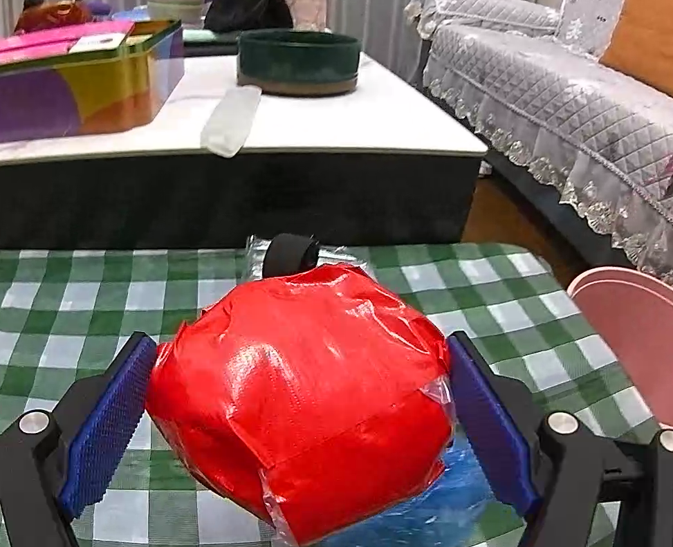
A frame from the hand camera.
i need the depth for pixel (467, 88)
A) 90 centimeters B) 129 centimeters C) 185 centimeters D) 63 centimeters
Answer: B) 129 centimeters
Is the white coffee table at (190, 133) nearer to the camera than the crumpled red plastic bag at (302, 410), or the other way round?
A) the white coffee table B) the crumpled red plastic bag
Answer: B) the crumpled red plastic bag
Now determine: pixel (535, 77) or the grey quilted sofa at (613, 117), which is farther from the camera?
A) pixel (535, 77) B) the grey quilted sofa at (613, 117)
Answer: A) pixel (535, 77)
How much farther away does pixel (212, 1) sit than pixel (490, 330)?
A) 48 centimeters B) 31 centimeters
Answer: B) 31 centimeters
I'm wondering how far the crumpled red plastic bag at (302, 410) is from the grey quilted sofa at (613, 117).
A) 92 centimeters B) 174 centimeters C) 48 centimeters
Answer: A) 92 centimeters
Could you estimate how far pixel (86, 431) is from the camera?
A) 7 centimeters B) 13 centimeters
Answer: A) 7 centimeters
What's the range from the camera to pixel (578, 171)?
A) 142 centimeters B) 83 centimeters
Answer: B) 83 centimeters
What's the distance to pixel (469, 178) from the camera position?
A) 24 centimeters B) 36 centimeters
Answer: B) 36 centimeters
